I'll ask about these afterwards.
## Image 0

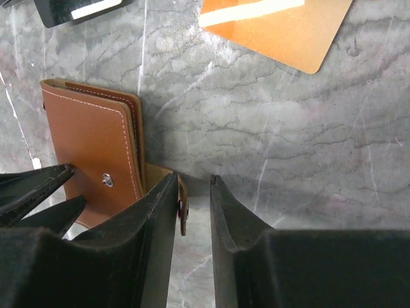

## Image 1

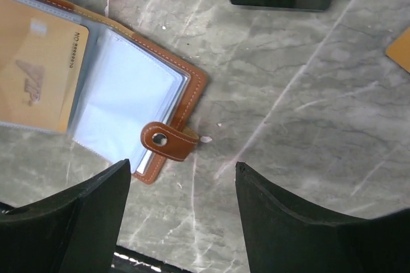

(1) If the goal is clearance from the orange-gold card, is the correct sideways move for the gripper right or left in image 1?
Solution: right
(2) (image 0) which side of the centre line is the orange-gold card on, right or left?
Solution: right
